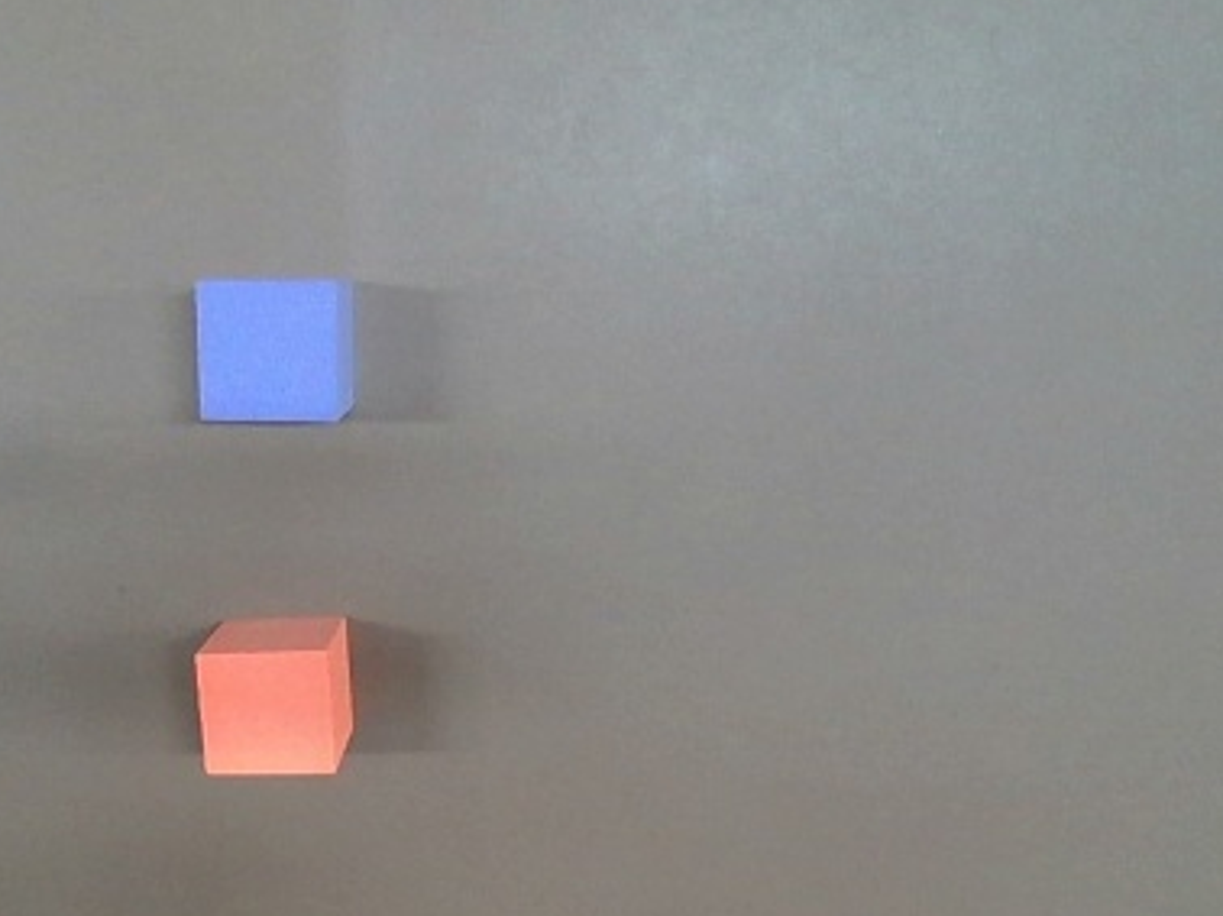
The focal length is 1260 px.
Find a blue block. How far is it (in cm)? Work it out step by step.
Position in the image: (276, 335)
Endpoints: (198, 351), (351, 351)
Apparent size = 351 - 198 = 153 px
Real size ~ 6.5 cm
Depth = focal length * real size / apparent size = 1260 * 6.5 / 153 = 53.5 cm
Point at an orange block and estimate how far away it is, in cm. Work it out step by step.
Position in the image: (276, 674)
Endpoints: (273, 619), (273, 775)
Apparent size = 775 - 619 = 156 px
Real size ~ 7.5 cm
Depth = focal length * real size / apparent size = 1260 * 7.5 / 156 = 60.6 cm
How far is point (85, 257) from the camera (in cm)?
59.1
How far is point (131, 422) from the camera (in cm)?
60.9
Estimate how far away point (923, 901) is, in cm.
65.0
